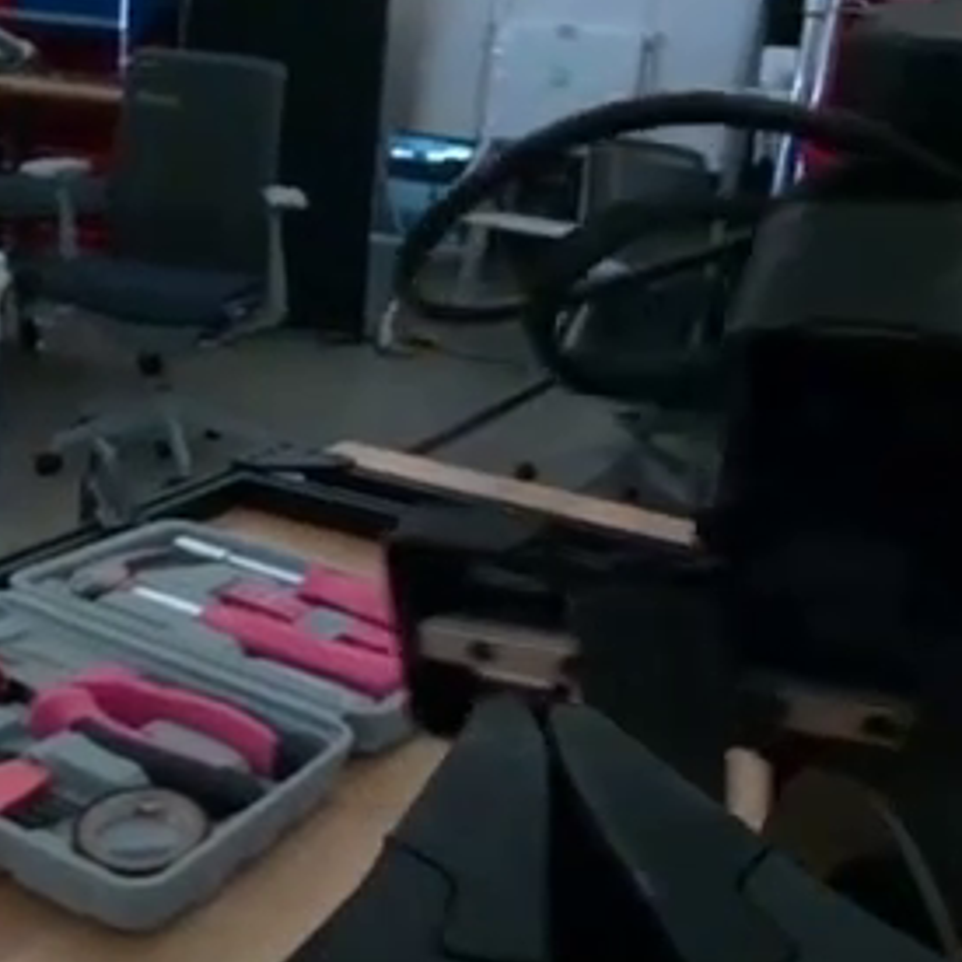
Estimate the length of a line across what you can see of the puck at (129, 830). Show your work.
Real span ~ 4.1 cm
Edges: (75, 830), (204, 830)
Span in the image = 204 - 75 = 129 px
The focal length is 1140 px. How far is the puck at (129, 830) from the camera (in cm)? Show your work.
Distance = focal length * real span / span in the image = 1140 * 4.1 / 129 = 36.2 cm
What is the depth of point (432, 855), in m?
0.074
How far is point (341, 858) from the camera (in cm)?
38.7
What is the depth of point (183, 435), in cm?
318.5
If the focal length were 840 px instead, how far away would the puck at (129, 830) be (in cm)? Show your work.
Distance = focal length * real span / span in the image = 840 * 4.1 / 129 = 26.7 cm
